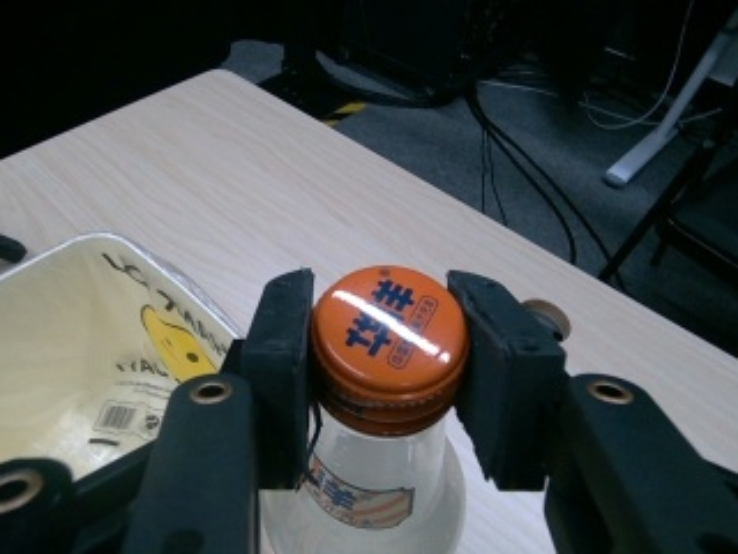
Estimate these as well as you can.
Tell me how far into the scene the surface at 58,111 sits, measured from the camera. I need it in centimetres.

around 118.1 cm

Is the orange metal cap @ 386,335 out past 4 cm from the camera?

yes

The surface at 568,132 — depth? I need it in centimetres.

around 180.2 cm

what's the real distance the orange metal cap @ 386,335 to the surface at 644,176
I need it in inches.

around 73.0 in

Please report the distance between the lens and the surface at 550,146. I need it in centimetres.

around 173.6 cm

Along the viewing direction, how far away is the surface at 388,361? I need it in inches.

around 3.2 in

